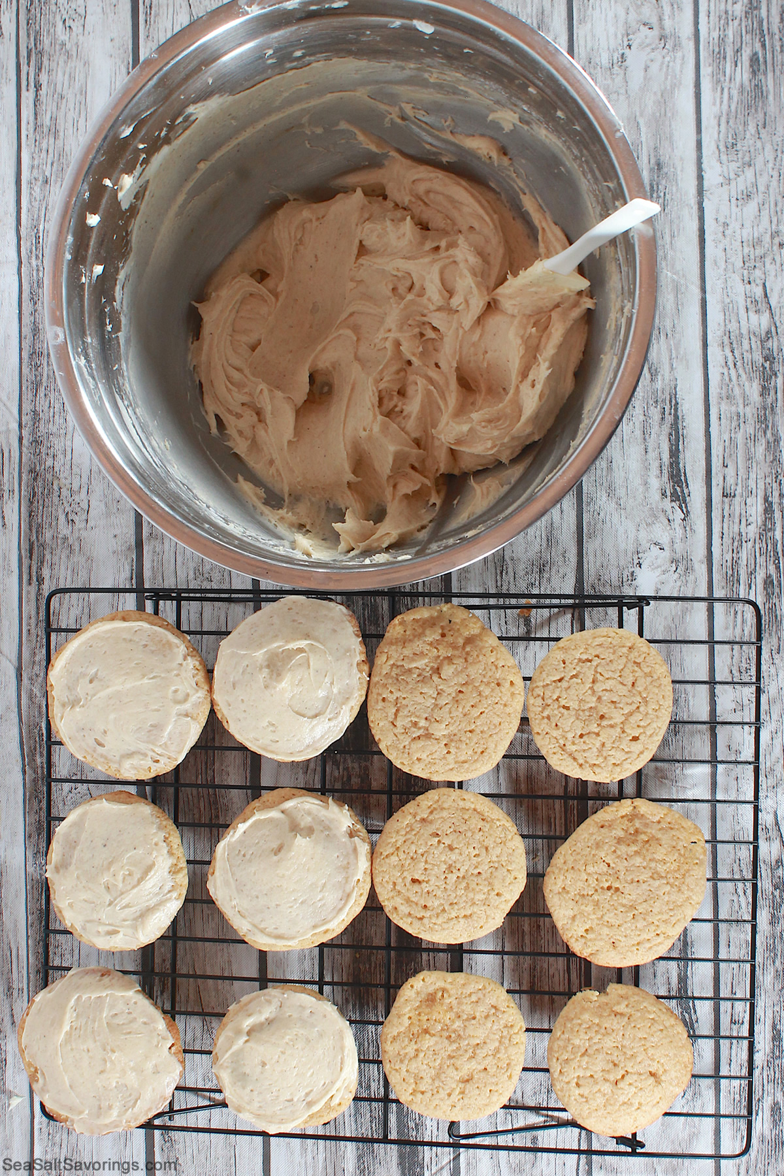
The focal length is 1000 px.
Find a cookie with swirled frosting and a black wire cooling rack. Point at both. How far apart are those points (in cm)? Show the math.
Cookie with swirled frosting: pixel (129, 695), depth ≈ 47.1 cm
Black wire cooling rack: pixel (528, 935), depth ≈ 51.6 cm
Gap across the image ≈ 23.4 cm
Depth gap = 51.6 - 47.1 = 4.5 cm
Straight-line distance = √(gap across the image² + depth gap²) = √(23.4² + 4.5²) = 23.8 cm
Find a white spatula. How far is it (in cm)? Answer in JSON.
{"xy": [602, 234], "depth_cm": 38.9}
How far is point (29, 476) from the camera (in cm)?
53.2
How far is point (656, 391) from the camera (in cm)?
52.1
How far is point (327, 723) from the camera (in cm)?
46.7
